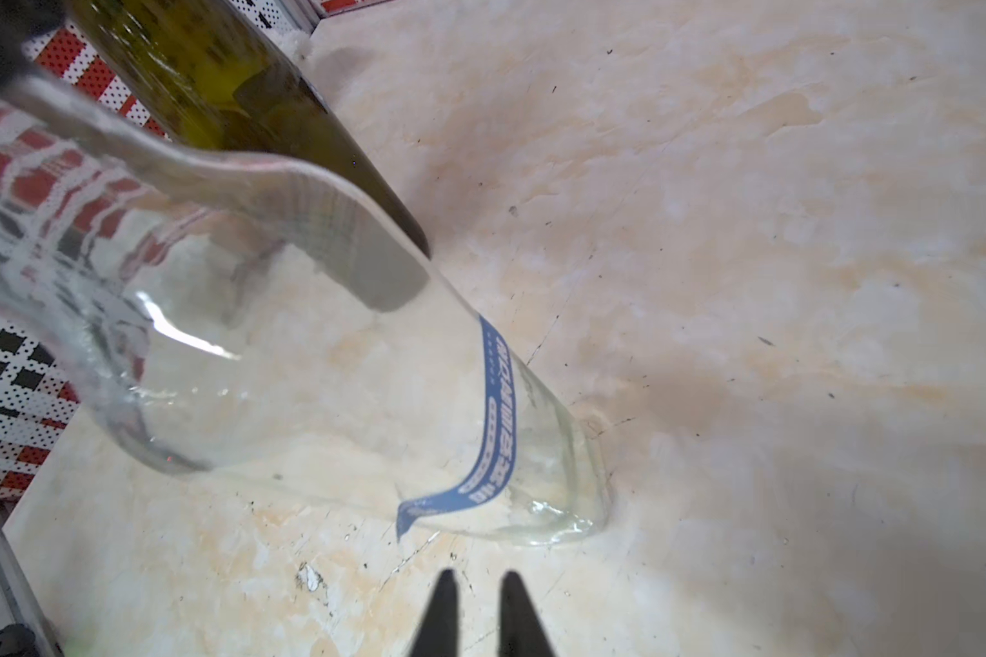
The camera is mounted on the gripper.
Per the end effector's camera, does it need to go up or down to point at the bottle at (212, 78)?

Up

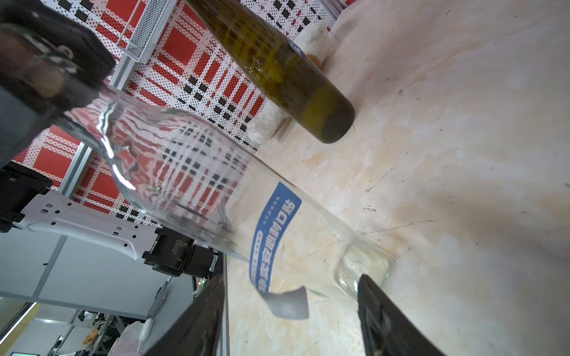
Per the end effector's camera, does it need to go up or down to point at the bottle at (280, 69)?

Up

